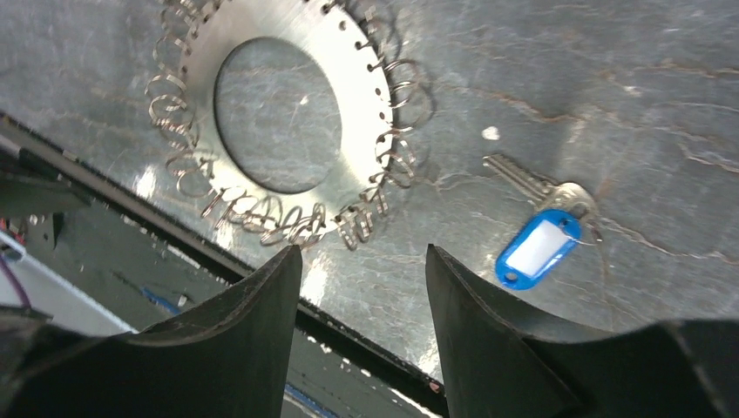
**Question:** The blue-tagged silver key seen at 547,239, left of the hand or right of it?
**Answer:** right

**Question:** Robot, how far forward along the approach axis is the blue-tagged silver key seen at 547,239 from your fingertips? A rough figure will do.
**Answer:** about 2 centimeters

